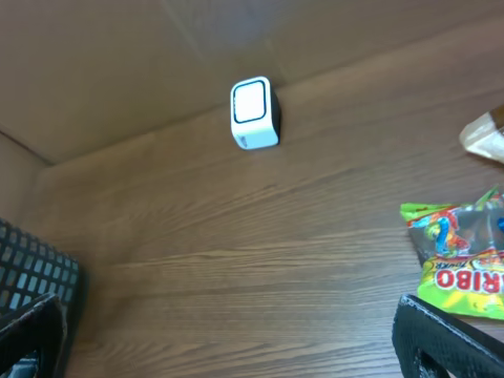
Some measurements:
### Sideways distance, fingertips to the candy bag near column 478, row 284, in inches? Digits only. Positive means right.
11.8

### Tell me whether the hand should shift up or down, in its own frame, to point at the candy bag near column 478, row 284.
down

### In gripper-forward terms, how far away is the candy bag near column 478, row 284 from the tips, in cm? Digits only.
25.0

